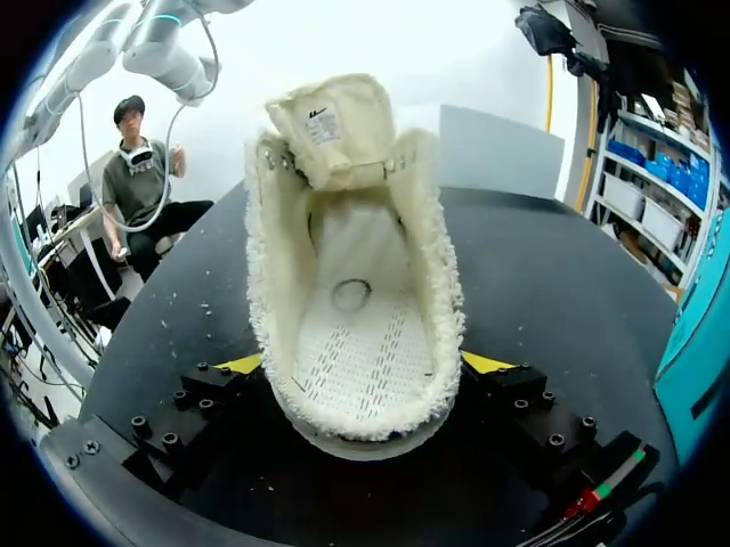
Tell me if the spot at [518, 262] is beyond 30 cm from the camera.
no
In this picture, how far from the camera is the spot at [382, 70] (centimetres)?
109.2
Estimate depth: the spot at [195, 302]. Report lengths in centimetres.
14.4
Any idea how far the spot at [538, 282] is from the spot at [327, 145] (centimetres)?
19.8
What's the camera's distance to the spot at [327, 145] (centimetres)?
14.9
How far does the spot at [382, 70] sit from the spot at [507, 305] (centimetres)?
157.2
From the spot at [518, 262], how far is the spot at [195, 302] (centimetres)?
27.0
What's the distance to the spot at [507, 305] from the camera position (centimetres)?
14.5
